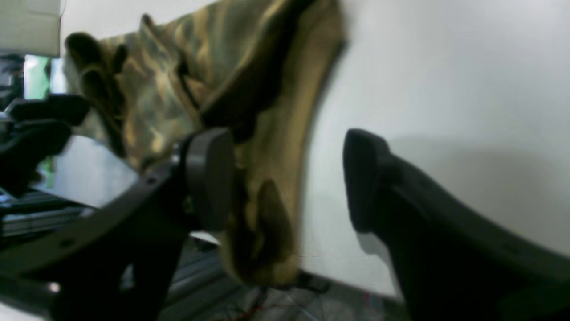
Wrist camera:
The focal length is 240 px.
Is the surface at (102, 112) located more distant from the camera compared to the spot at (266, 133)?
Yes
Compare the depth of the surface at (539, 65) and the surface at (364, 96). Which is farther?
surface at (364, 96)
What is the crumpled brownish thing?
It looks like a piece of soft, crumpled cloth.
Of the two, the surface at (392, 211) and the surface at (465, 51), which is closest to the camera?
surface at (392, 211)
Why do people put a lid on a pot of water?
A lid traps heat so the water boils faster.
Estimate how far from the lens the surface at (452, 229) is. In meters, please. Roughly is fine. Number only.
0.05
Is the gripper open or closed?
The gripper is open, with a gap between its two fingertips.
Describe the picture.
Two dark gripper fingers reach over a pale, smooth surface beside a crumpled brownish cloth, with other dark shapes blurred at the left edge.
